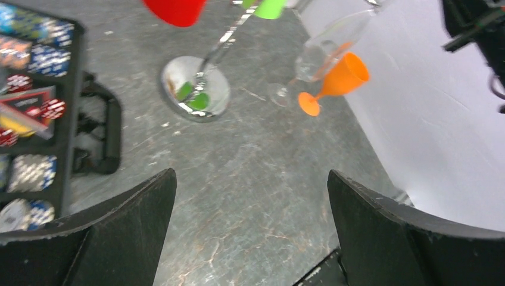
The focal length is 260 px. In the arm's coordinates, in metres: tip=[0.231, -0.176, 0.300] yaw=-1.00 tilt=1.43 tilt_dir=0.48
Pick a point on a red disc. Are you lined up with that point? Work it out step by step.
Red disc: at (53, 108)
Going straight down, the gripper lands at: (150, 245)
Offset right in the image ≈ -0.155 m
Offset up in the image ≈ 0.141 m
Image right, in the arm's axes = (cos(yaw), sin(yaw)) = (cos(-1.00), sin(-1.00)) = (0.540, -0.841)
Image up, in the arm's axes = (-sin(yaw), cos(yaw)) = (0.841, 0.540)
Move = offset right × image right + offset up × image up = -0.155 × (0.540, -0.841) + 0.141 × (0.841, 0.540) = (0.035, 0.206) m
New position = tip + move = (0.231, -0.176) + (0.035, 0.206) = (0.266, 0.030) m
Length of the move = √(0.035² + 0.206²) = 0.209 m
Lined up (within 0.02 m)? 0.209 ≥ 0.02, so no
